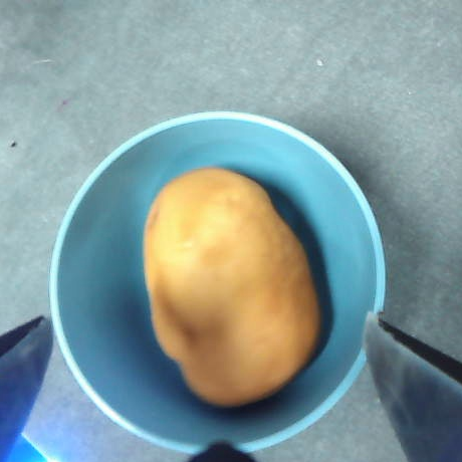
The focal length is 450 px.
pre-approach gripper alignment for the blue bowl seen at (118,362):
left 3.8 cm and down 3.6 cm
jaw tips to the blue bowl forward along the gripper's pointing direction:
3.3 cm
